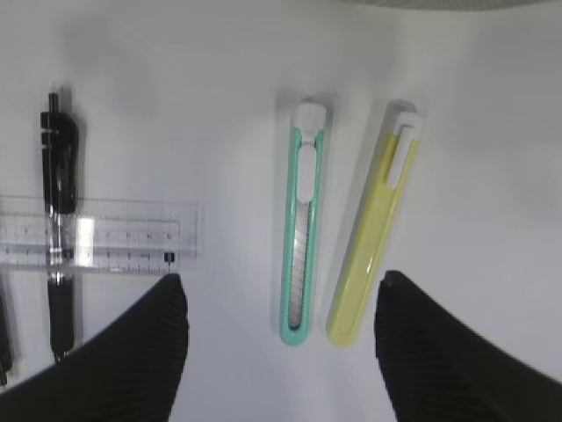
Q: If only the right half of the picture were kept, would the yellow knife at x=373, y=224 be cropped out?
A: no
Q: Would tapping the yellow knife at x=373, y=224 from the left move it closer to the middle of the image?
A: no
